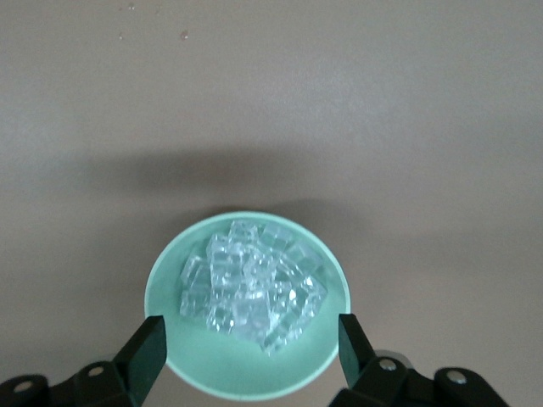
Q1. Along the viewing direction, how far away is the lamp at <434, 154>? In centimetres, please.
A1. Not in view.

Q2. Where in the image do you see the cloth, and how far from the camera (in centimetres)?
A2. No cloth in view.

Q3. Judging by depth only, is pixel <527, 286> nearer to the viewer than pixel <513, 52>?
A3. No.

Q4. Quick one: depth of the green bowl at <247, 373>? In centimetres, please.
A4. Roughly 25cm.

